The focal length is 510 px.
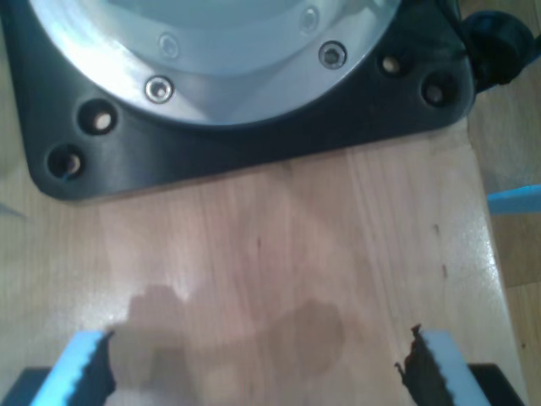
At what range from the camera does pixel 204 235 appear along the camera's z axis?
0.170 meters

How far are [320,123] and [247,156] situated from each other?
27 mm

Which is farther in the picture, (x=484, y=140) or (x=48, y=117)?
(x=484, y=140)

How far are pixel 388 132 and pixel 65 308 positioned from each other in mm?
120

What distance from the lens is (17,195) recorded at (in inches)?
6.65

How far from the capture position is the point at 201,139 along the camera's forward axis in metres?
0.155

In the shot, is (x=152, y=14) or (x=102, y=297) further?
(x=102, y=297)

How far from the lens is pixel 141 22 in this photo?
10.4 cm

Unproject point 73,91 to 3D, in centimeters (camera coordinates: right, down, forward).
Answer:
(-6.3, -3.7, 16.5)

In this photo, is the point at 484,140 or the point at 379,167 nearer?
the point at 379,167

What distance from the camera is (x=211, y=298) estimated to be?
17.0 centimetres

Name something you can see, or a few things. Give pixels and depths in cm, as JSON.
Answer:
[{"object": "wooden desk", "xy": [279, 245], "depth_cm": 17.1}]

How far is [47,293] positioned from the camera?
0.554 ft

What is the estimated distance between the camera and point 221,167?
168 mm

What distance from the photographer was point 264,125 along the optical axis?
155 millimetres

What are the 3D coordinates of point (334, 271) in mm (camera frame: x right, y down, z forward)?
(21, 22, 171)

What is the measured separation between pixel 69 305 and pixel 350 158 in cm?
10.4

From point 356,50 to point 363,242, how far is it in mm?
61
